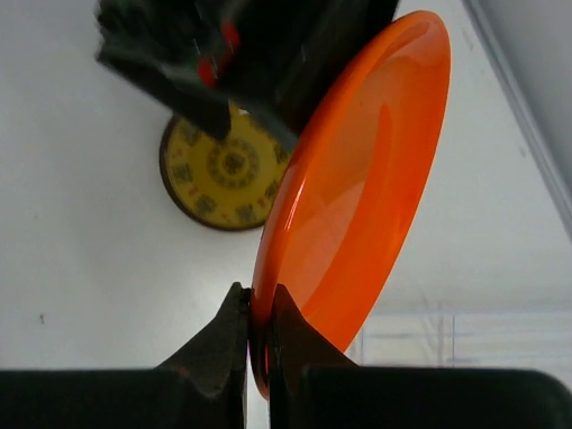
How far is the orange plate at (x=357, y=200) from where the picture was taken, in inches? A rough figure will do.
Answer: 8
What depth would a depth sensor at the camera report for the spot at pixel (x=421, y=37), in inches? A rough figure will do.
Answer: 6
The spot at pixel (x=110, y=173) further away than the spot at pixel (x=210, y=355)?
Answer: Yes
Work out how far the spot at pixel (x=547, y=198) is from the camera's viewpoint. [inches] A rough figure will do.
Answer: 22
What distance separates the spot at pixel (x=261, y=224) from the camera, in inches? A rough figure will do.
Answer: 18
Range to the spot at pixel (x=2, y=199), in inches? A rough figure will do.
Answer: 16
